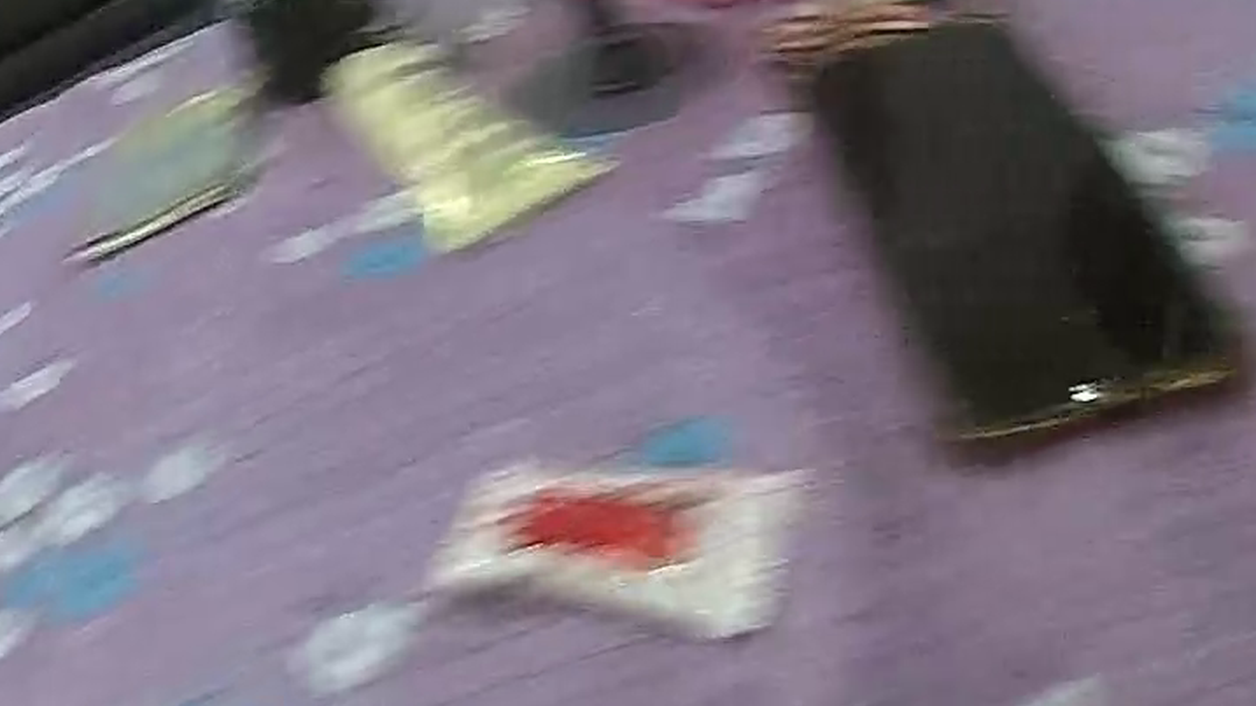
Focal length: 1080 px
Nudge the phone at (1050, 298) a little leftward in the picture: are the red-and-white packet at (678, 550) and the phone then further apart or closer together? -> closer together
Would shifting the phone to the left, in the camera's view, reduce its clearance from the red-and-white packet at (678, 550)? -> yes
